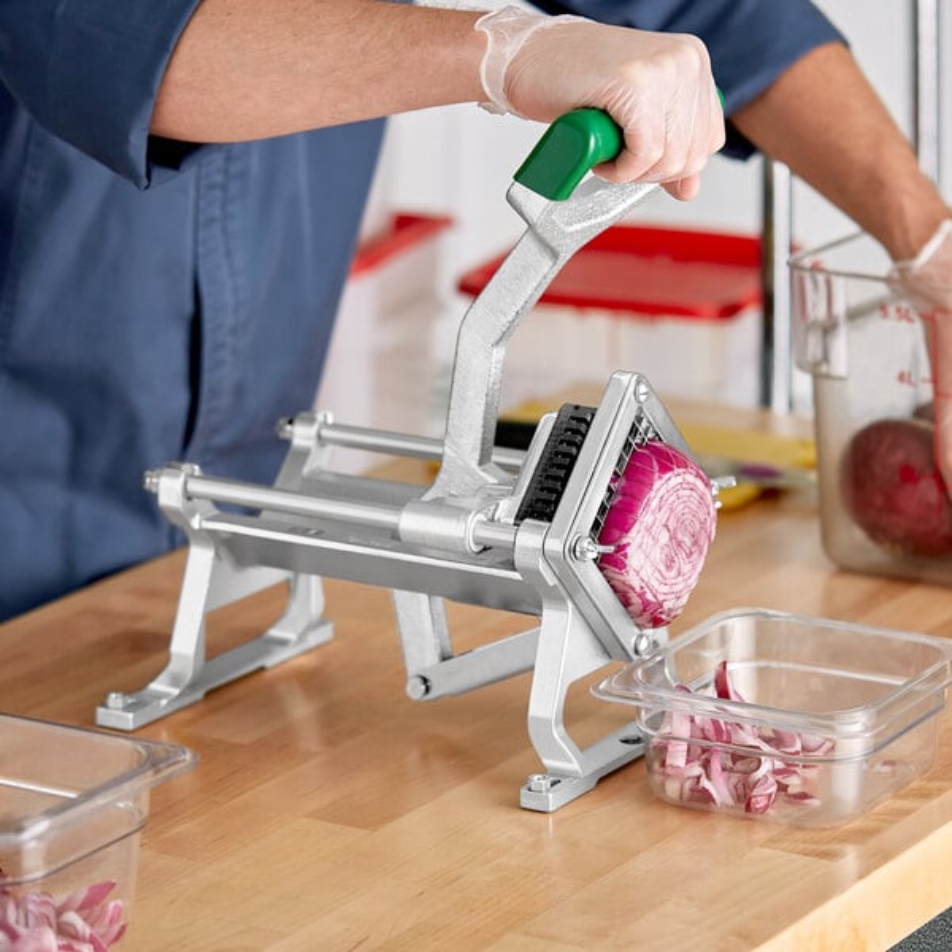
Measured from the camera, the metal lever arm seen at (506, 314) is 1698 mm away.
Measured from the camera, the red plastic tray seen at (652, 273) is 3030 mm away.
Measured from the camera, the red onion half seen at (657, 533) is 1694 mm away.
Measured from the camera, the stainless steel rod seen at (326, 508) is 1738 mm away.
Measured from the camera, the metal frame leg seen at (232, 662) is 1896 mm away.
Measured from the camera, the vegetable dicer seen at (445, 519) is 1698 mm away.
